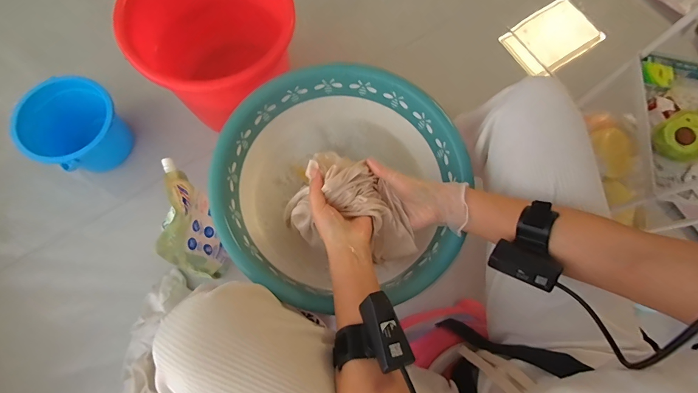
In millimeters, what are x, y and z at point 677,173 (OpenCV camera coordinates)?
(592, -42, 630)

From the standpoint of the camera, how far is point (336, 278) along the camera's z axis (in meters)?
0.417

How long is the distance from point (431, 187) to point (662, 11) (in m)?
1.206

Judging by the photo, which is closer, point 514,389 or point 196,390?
point 196,390

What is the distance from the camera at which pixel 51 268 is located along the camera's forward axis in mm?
1108

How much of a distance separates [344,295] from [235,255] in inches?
6.37

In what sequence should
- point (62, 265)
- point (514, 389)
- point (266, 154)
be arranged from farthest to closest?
point (62, 265), point (266, 154), point (514, 389)

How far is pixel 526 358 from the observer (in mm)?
415

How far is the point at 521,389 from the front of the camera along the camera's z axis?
1.257 ft

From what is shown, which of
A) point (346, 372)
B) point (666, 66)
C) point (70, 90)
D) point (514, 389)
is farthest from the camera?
point (70, 90)

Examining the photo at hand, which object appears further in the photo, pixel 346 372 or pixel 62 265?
pixel 62 265

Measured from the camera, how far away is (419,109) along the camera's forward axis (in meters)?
0.553

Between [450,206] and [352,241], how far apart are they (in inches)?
5.46

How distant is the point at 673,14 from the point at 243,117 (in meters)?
1.360

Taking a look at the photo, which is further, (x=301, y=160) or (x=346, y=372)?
(x=301, y=160)

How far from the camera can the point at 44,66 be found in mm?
1550

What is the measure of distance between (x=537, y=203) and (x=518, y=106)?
13.3 cm

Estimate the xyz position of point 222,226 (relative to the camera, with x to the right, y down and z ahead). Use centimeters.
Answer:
(-17.0, 4.0, 47.0)

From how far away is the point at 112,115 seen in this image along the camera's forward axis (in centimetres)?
82.4

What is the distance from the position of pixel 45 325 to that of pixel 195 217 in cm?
69.6

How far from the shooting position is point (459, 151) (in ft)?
1.721

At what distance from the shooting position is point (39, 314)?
0.989 meters

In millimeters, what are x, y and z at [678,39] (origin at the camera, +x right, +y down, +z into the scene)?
(1003, -478, 1064)
